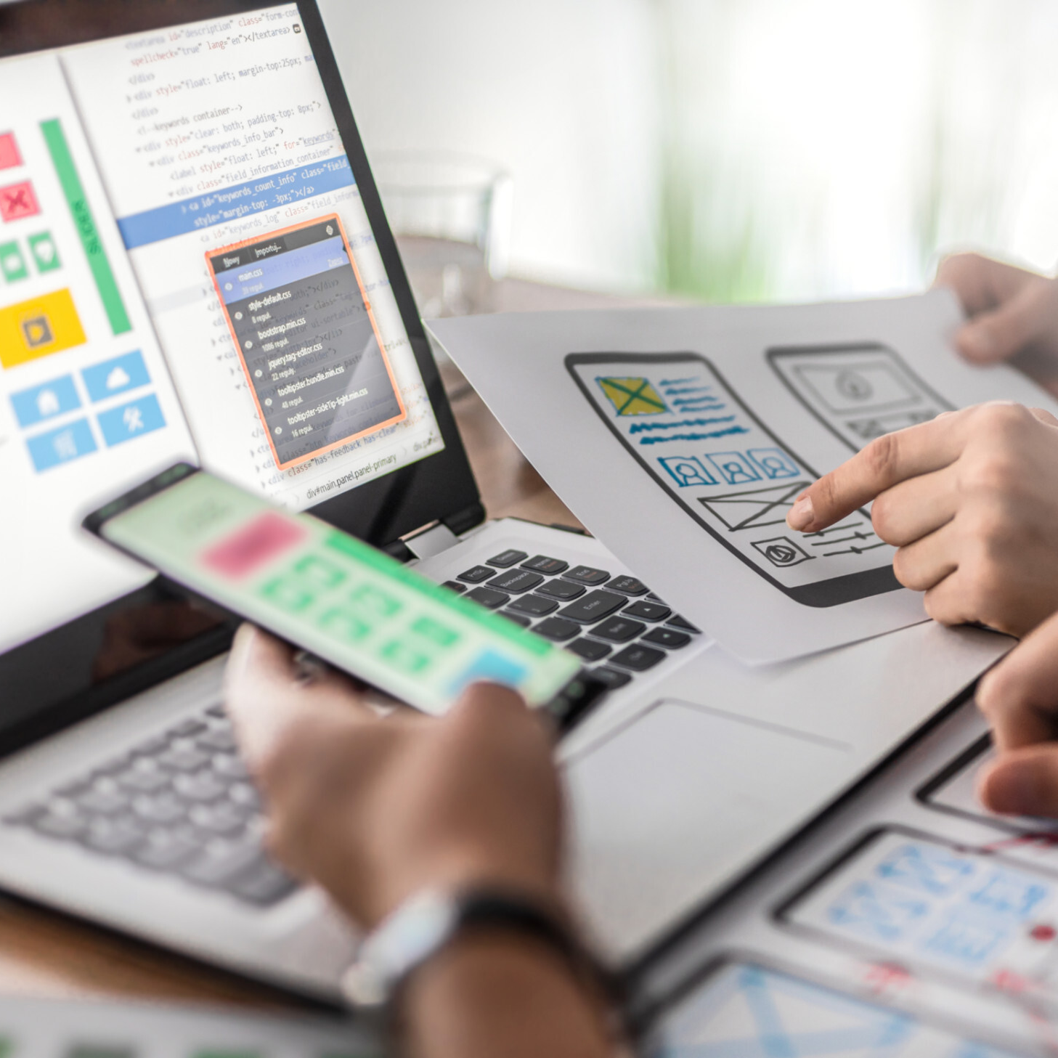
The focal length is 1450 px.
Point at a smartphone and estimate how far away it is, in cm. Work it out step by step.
Position in the image: (336, 594)
Edge pixels: (112, 502), (590, 706)
Apparent span = √((590 - 112)² + (706 - 502)²) = 520 px
Real span ≈ 13.1 cm
Distance = focal length · real span / apparent span = 1450 · 13.1 / 520 = 36.5 cm
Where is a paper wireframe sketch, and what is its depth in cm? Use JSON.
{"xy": [751, 448], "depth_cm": 52.0}
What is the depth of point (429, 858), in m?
0.281
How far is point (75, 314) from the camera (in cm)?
40.9
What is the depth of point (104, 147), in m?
0.421
